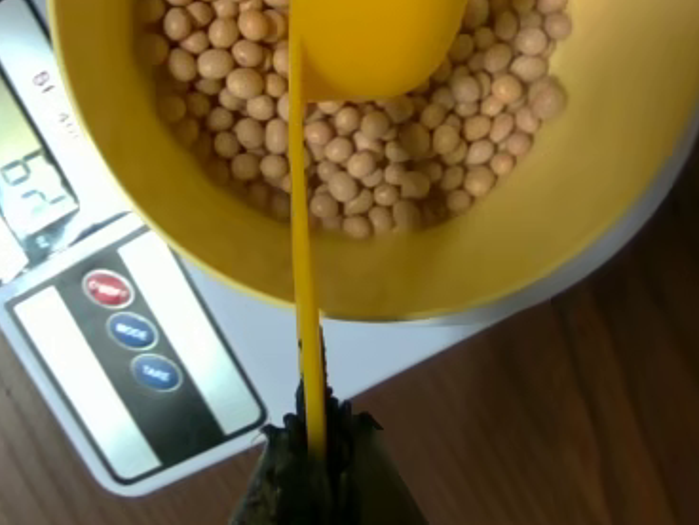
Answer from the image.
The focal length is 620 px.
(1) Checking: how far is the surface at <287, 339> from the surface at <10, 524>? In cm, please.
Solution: 12.2
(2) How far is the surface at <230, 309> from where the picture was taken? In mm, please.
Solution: 176
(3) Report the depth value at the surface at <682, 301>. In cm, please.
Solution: 21.2
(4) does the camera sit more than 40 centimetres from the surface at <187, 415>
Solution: No
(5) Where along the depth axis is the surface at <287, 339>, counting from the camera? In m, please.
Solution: 0.178
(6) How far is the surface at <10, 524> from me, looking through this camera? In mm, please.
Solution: 204
